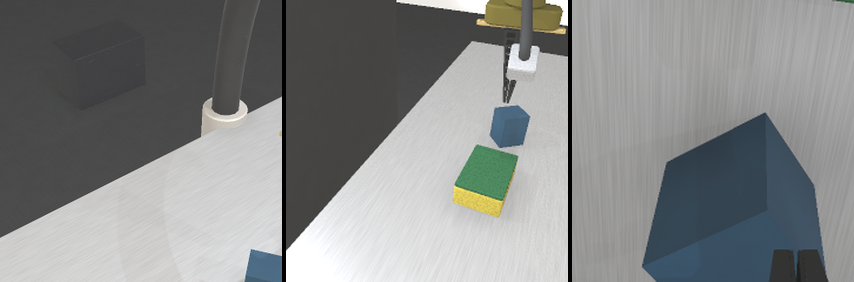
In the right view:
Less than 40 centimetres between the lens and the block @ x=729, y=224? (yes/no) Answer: Yes
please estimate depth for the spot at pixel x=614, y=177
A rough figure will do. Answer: 26 centimetres
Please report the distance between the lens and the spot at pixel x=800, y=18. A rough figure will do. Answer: 21 centimetres
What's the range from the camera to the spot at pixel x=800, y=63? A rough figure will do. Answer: 22 centimetres
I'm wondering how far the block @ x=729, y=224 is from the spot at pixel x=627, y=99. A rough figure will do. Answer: 8 centimetres
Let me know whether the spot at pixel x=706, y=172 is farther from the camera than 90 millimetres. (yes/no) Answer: Yes
